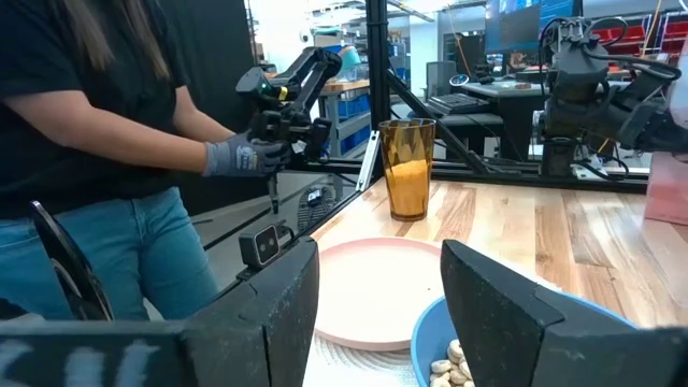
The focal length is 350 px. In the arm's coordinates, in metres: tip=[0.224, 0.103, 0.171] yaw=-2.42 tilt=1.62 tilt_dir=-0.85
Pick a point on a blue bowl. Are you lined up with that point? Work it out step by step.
Blue bowl: at (433, 331)
Where the gripper would land, going straight down: below the picture
Gap right in the picture ≈ 0.048 m
Gap up in the picture ≈ 0.131 m
Picture right, in the arm's axes = (cos(yaw), sin(yaw)) = (cos(-2.42), sin(-2.42)) = (-0.751, -0.661)
Picture up, in the arm's axes = (-sin(yaw), cos(yaw)) = (0.661, -0.751)
Move = gap right · picture right + gap up · picture up = 0.048 · (-0.751, -0.661) + 0.131 · (0.661, -0.751) = (0.051, -0.130) m
Goal = tip + move = (0.224, 0.103) + (0.051, -0.130) = (0.275, -0.027) m
Distance to move = √(0.051² + (-0.130)²) = 0.140 m
Lined up (within 0.02 m)? 0.140 ≥ 0.02, so no
